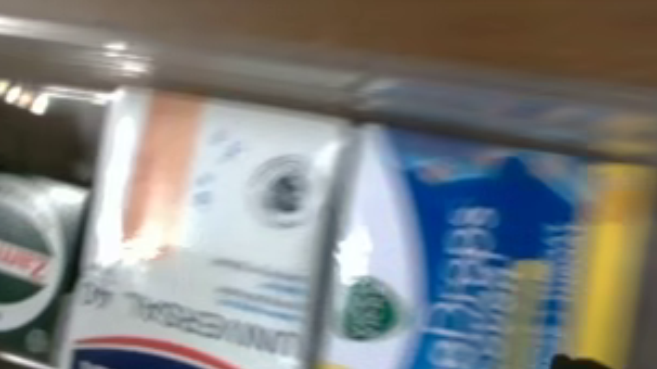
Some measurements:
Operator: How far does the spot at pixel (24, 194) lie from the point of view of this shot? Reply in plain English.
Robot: Around 240 millimetres.
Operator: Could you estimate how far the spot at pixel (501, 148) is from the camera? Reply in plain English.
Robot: I'd estimate 212 millimetres.
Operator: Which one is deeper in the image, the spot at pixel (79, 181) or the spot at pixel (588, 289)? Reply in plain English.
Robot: The spot at pixel (79, 181) is more distant.
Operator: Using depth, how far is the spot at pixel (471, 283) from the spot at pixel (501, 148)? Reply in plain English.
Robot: Somewhere around 40 millimetres.
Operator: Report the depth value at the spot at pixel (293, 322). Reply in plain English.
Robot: The camera is 211 millimetres from the spot at pixel (293, 322).
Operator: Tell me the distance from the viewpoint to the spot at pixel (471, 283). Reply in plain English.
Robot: Approximately 210 millimetres.
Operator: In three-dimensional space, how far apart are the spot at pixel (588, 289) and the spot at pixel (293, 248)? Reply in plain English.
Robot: That's roughly 82 millimetres.
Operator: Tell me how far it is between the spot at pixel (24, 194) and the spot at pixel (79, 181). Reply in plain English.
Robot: My estimate is 27 millimetres.
